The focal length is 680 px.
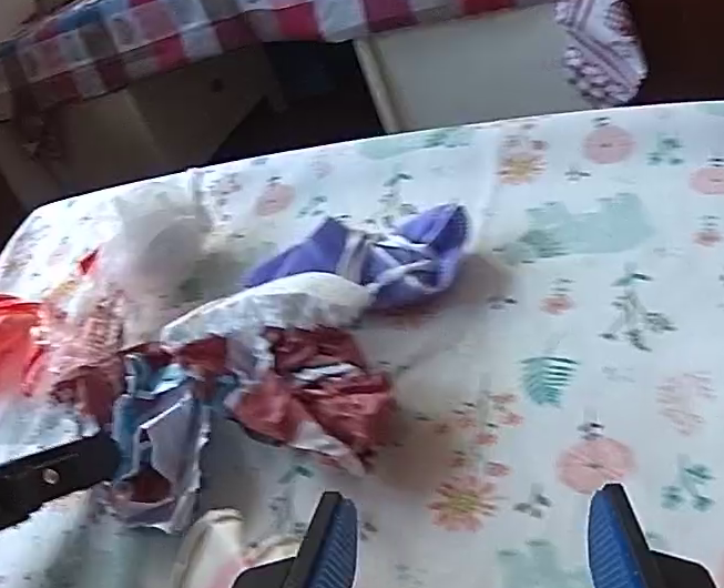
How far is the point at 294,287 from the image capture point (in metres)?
0.250

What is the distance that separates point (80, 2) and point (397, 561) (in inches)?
53.37

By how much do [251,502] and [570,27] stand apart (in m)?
0.792

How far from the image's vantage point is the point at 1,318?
0.353m

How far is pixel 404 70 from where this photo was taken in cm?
106.2

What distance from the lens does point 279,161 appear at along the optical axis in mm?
386

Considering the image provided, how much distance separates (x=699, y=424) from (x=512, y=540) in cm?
6.8

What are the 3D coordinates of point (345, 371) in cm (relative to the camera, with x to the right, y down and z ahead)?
(-0.6, 2.6, 23.4)

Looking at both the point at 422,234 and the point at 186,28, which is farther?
the point at 186,28

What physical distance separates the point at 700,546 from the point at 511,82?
0.919 metres

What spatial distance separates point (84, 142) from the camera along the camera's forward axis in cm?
141.5

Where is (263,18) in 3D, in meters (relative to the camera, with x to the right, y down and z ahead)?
(-0.169, -0.440, 1.030)

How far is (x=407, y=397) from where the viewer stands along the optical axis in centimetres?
24.4

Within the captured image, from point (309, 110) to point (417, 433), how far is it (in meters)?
1.498

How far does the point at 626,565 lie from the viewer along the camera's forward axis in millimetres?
89

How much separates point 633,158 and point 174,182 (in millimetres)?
280

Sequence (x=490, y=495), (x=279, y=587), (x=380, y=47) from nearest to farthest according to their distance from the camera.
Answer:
(x=279, y=587) → (x=490, y=495) → (x=380, y=47)

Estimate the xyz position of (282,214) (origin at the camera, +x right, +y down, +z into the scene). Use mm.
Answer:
(-43, -42, 365)

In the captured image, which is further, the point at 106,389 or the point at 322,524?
the point at 106,389

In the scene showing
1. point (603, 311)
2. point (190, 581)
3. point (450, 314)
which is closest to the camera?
point (190, 581)

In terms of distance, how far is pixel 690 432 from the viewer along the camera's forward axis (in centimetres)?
18.9

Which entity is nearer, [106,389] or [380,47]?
[106,389]

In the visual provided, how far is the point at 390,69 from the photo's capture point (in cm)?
107.5
